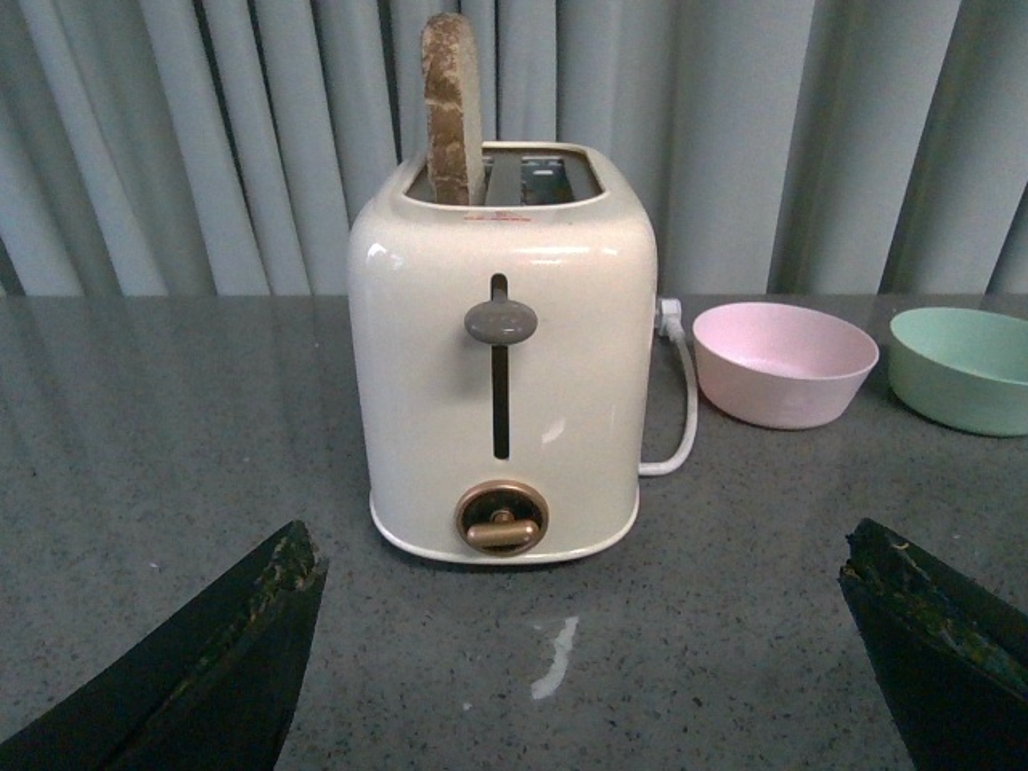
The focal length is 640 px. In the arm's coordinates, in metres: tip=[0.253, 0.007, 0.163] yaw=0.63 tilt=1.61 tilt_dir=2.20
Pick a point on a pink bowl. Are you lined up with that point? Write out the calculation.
Pink bowl: at (805, 352)
Spot straight below the gripper: below the picture
Gap right in the picture ≈ 0.211 m
Gap up in the picture ≈ 0.349 m
Picture right, in the arm's axes = (cos(yaw), sin(yaw)) = (cos(0.63), sin(0.63)) = (0.808, 0.589)
Picture up, in the arm's axes = (-sin(yaw), cos(yaw)) = (-0.589, 0.808)
Move = gap right × picture right + gap up × picture up = 0.211 × (0.808, 0.589) + 0.349 × (-0.589, 0.808) = (-0.035, 0.406) m
Target = tip + move = (0.253, 0.007) + (-0.035, 0.406) = (0.218, 0.413) m
Distance to move = √((-0.035)² + 0.406²) = 0.408 m
Lined up (within 0.02 m)? 0.408 ≥ 0.02, so no
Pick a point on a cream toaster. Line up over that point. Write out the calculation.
Cream toaster: at (501, 314)
Spot straight below the gripper: below the picture
Gap right in the picture ≈ -0.011 m
Gap up in the picture ≈ 0.116 m
Picture right, in the arm's axes = (cos(yaw), sin(yaw)) = (cos(0.63), sin(0.63)) = (0.808, 0.589)
Picture up, in the arm's axes = (-sin(yaw), cos(yaw)) = (-0.589, 0.808)
Move = gap right × picture right + gap up × picture up = -0.011 × (0.808, 0.589) + 0.116 × (-0.589, 0.808) = (-0.077, 0.087) m
Target = tip + move = (0.253, 0.007) + (-0.077, 0.087) = (0.176, 0.094) m
Distance to move = √((-0.077)² + 0.087²) = 0.116 m
Lined up before the move (within 0.02 m)? 0.116 ≥ 0.02, so no
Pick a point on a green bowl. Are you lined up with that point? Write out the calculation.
Green bowl: at (969, 397)
Spot straight below the gripper: below the picture
Gap right in the picture ≈ 0.277 m
Gap up in the picture ≈ 0.265 m
Picture right, in the arm's axes = (cos(yaw), sin(yaw)) = (cos(0.63), sin(0.63)) = (0.808, 0.589)
Picture up, in the arm's axes = (-sin(yaw), cos(yaw)) = (-0.589, 0.808)
Move = gap right × picture right + gap up × picture up = 0.277 × (0.808, 0.589) + 0.265 × (-0.589, 0.808) = (0.068, 0.377) m
Target = tip + move = (0.253, 0.007) + (0.068, 0.377) = (0.321, 0.384) m
Distance to move = √(0.068² + 0.377²) = 0.383 m
Lined up (within 0.02 m)? 0.383 ≥ 0.02, so no
